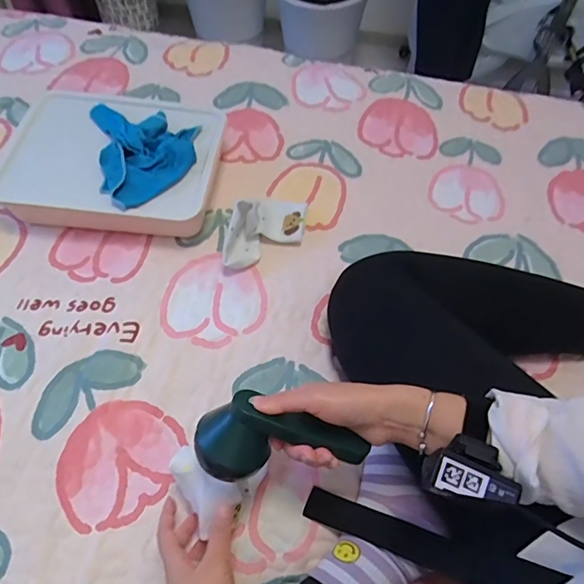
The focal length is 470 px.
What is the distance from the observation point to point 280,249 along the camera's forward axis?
69.3 cm

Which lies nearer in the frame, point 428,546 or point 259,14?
point 428,546

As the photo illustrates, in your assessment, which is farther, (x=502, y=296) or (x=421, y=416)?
(x=502, y=296)

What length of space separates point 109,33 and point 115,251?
558mm

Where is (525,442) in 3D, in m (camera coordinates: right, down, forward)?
(0.184, 0.119, 0.373)

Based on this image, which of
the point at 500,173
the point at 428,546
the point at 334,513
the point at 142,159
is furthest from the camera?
the point at 500,173

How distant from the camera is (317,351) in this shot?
0.607 meters

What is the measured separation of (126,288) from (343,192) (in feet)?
1.179

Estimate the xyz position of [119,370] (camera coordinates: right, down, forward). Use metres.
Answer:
(-0.216, 0.098, 0.590)

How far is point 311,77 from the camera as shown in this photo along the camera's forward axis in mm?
890

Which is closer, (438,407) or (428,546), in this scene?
(438,407)

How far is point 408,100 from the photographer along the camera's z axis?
0.877 metres

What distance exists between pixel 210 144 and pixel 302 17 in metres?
1.026

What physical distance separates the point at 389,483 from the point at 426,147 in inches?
21.92

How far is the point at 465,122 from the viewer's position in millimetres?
853

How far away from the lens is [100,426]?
1.811ft

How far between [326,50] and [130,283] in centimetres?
133.2

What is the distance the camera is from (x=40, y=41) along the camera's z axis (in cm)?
92.2

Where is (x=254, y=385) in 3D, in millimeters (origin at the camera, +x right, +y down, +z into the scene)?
(-47, 115, 585)

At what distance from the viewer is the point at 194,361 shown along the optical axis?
60.2 centimetres

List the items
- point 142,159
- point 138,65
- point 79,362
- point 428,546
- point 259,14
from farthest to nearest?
1. point 259,14
2. point 138,65
3. point 142,159
4. point 79,362
5. point 428,546

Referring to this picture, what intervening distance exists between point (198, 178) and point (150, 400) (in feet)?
1.058

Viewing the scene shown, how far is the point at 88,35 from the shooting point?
0.943 metres
